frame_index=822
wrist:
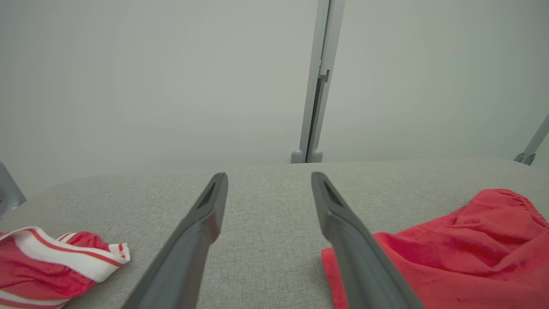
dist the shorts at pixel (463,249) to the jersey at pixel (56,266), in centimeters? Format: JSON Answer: {"answer_cm": 34.3}
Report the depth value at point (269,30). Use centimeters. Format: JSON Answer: {"answer_cm": 55.1}
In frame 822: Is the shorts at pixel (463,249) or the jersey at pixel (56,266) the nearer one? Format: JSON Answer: {"answer": "jersey"}
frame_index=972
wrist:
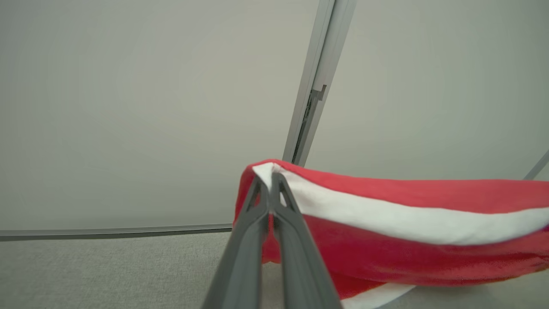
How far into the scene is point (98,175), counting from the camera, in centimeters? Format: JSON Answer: {"answer_cm": 46.3}
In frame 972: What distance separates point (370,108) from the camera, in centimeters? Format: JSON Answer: {"answer_cm": 53.3}
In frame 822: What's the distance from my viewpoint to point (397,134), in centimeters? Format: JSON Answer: {"answer_cm": 77.7}
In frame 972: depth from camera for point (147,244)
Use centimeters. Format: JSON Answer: {"answer_cm": 22.6}
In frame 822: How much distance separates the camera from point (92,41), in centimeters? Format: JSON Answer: {"answer_cm": 49.6}
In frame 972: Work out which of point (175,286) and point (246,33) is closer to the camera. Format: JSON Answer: {"answer": "point (175,286)"}
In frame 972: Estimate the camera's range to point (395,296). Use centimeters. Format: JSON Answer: {"answer_cm": 21.1}
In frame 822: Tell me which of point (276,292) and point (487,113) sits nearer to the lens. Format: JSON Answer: {"answer": "point (276,292)"}
